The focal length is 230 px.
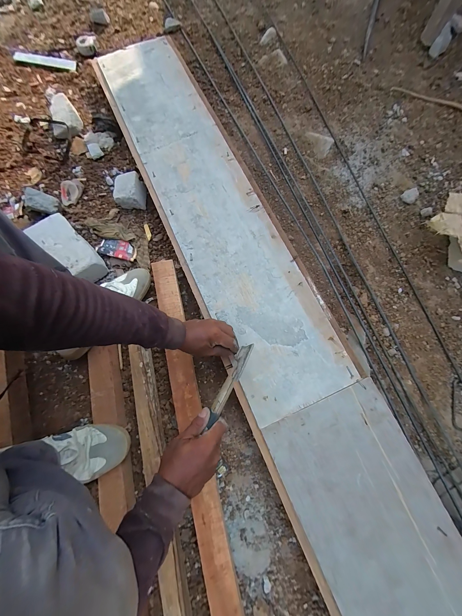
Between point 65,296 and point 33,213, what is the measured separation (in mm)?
690

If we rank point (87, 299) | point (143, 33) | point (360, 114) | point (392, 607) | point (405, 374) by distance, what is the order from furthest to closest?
point (143, 33) → point (360, 114) → point (405, 374) → point (392, 607) → point (87, 299)

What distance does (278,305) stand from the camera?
1.739ft

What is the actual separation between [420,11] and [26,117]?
154.5 centimetres

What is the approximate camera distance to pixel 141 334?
367 mm

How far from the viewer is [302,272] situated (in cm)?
55.8

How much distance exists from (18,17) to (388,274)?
6.228 ft

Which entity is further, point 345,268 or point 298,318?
point 345,268

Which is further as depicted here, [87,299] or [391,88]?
[391,88]

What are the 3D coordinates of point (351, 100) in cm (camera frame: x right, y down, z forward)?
(40.9, -70.7, 76.7)

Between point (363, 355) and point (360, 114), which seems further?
point (360, 114)

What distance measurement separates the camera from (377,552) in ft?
1.378

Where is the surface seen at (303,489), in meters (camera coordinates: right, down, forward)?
(0.143, 0.356, 0.442)

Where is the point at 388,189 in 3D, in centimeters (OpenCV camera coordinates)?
(50.1, -37.8, 71.8)

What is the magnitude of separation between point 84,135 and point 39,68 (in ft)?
1.500

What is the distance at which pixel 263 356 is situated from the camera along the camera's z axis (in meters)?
0.504

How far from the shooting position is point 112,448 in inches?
18.47

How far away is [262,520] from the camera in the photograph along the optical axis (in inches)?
19.81

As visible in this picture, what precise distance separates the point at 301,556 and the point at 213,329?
532 mm

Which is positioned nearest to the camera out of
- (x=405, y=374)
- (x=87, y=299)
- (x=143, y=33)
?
(x=87, y=299)

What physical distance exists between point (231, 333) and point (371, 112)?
0.905 meters

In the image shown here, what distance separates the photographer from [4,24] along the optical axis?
1.008m

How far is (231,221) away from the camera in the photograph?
1.922 feet
